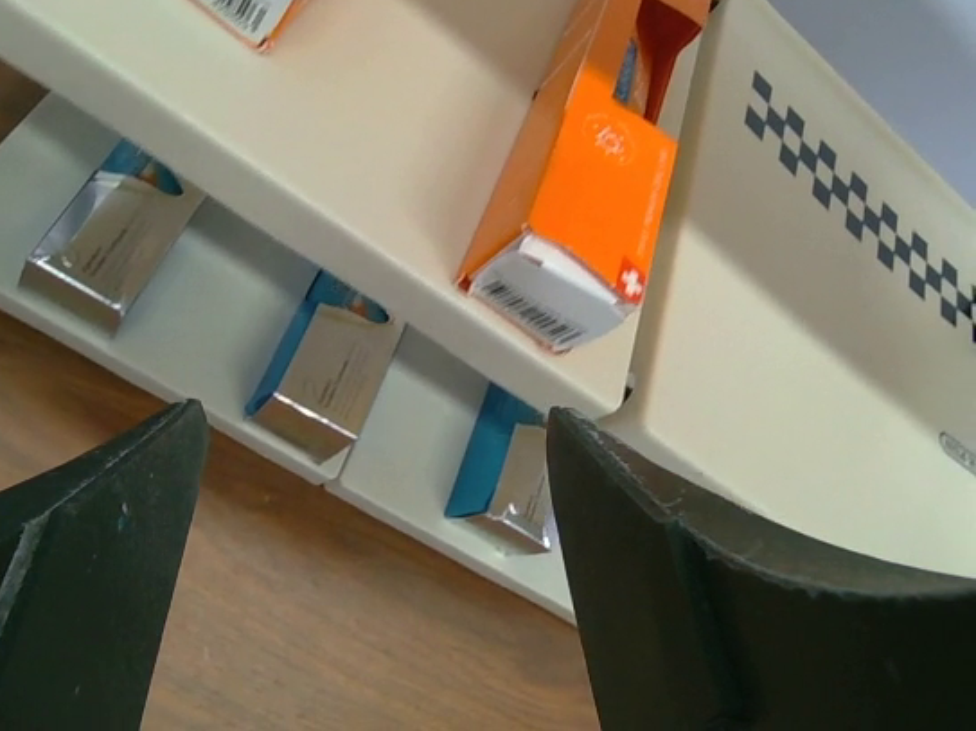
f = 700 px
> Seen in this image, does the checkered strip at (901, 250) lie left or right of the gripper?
right
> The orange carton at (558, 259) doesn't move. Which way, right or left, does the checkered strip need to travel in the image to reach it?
left
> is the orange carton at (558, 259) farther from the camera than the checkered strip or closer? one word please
closer
